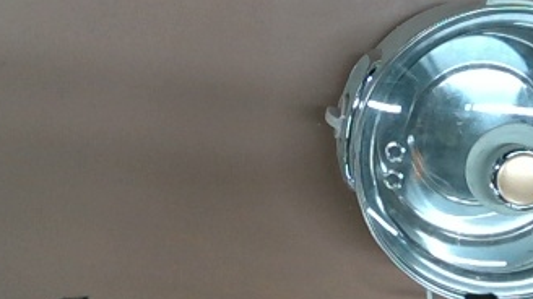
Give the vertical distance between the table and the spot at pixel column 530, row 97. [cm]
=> 3.3
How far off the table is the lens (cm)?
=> 61.3
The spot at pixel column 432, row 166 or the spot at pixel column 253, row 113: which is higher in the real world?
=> spot at pixel column 432, row 166
